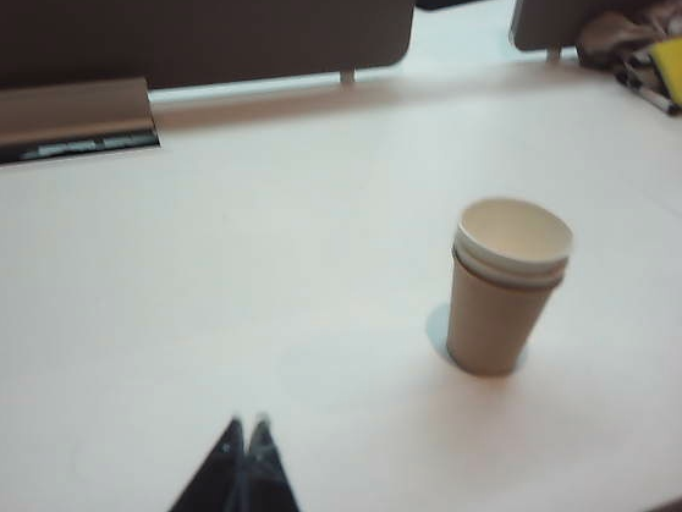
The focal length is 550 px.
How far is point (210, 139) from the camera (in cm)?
71.8
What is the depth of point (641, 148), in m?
0.713
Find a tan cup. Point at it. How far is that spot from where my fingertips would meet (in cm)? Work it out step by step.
Where the fingertips would meet: pixel (247, 442), depth ≈ 9.5 cm
Tan cup: pixel (533, 237), depth ≈ 38.1 cm
Forward = object depth - fingertip depth = 38.1 - 9.5 = 28.6 cm
Right of the fingertips ≈ 16.8 cm
Down from the fingertips ≈ -2.6 cm
Total distance = √(forward² + right² + down²) = √(28.6² + 16.8² + (-2.6)²) = 33.3 cm
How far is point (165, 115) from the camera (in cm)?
77.7
